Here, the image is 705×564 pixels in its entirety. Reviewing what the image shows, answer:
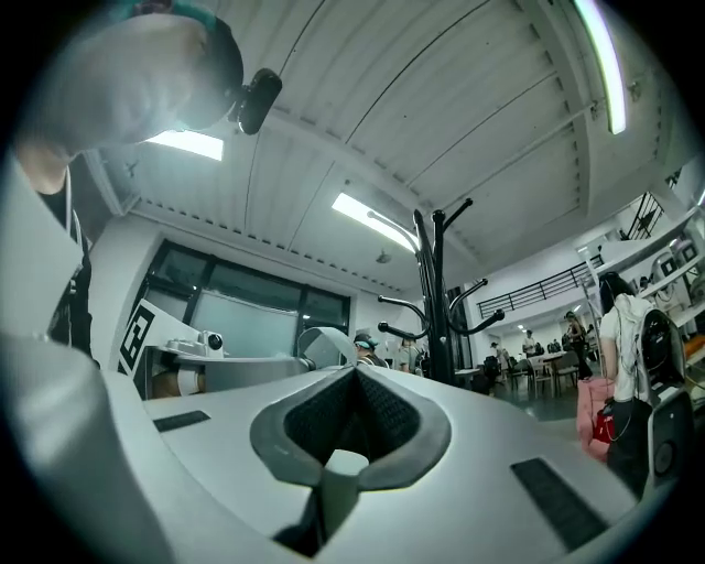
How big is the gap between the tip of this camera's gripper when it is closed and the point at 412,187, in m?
1.865

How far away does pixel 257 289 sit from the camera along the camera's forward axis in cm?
264.9

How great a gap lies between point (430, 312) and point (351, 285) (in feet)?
9.380

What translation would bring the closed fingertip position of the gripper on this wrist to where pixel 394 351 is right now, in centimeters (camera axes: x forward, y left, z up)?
(259.9, -71.7, -117.2)

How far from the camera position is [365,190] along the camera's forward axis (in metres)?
1.614

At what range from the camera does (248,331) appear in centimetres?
231.9

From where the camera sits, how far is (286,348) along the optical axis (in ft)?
8.368

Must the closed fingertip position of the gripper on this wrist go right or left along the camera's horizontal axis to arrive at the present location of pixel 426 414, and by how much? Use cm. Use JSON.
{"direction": "right", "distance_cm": 4.1}

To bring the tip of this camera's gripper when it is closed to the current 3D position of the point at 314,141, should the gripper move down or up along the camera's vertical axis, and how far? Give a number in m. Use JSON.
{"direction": "up", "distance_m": 1.139}

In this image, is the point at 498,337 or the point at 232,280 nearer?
the point at 232,280

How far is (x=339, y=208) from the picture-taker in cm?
140.7

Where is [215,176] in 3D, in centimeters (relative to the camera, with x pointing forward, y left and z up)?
(137.5, 156.8, 118.4)

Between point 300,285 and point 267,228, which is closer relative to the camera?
point 267,228

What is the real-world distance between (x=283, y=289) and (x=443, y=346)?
3.005 m

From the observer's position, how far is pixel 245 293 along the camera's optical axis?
2504mm

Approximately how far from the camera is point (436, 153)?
1.187 metres

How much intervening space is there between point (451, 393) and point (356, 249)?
252.9 cm

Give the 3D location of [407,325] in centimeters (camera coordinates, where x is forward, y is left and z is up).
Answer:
(377.7, -126.2, -105.4)

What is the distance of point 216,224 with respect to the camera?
2.058 m

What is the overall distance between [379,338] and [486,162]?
8.873 ft

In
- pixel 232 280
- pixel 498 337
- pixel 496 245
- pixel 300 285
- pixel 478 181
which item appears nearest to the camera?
pixel 478 181

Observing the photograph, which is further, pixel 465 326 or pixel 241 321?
pixel 465 326

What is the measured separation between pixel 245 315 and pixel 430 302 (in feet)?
9.314

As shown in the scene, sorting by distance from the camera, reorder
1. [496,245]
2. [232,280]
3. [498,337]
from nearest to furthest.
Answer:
[496,245], [232,280], [498,337]

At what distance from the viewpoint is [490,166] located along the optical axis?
1.163 m

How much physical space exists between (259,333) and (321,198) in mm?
2204

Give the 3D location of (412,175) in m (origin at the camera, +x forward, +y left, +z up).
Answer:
(1.422, -0.575, 1.033)
